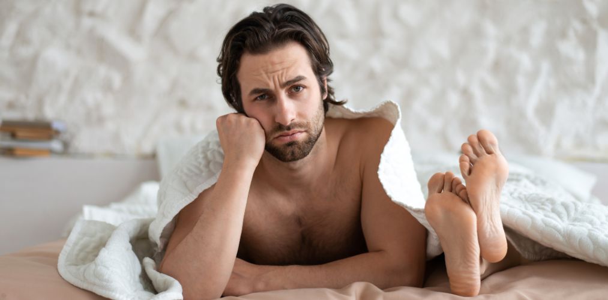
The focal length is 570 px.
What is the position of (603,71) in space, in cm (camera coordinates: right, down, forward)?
(148, -39, 281)

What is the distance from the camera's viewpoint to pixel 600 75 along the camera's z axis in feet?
9.23

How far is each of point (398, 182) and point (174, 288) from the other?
55 cm

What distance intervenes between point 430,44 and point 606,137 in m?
0.98

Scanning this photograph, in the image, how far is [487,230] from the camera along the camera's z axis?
1143mm

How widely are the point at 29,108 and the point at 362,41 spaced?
174 cm

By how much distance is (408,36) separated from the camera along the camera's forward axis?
9.50 ft

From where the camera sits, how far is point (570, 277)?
1.19 meters

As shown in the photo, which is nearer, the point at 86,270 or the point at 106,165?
the point at 86,270

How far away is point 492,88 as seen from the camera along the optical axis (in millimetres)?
2859

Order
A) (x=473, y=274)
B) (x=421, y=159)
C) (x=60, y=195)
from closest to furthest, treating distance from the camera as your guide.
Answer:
(x=473, y=274) → (x=421, y=159) → (x=60, y=195)

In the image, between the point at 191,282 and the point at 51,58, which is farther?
the point at 51,58

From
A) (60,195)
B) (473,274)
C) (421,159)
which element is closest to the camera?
(473,274)

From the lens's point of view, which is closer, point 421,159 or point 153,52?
point 421,159

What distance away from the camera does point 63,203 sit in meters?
2.78

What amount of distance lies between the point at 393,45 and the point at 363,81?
239 mm

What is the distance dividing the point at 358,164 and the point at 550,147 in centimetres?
172

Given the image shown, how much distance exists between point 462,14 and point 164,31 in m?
1.52

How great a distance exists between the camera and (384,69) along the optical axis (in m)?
2.90

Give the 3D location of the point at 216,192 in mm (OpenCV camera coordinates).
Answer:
(-198, 97, 1283)

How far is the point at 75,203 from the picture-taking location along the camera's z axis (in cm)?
279

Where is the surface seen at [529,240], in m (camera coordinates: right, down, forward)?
(0.53, 0.21, 1.35)

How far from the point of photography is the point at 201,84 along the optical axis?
2.92 m
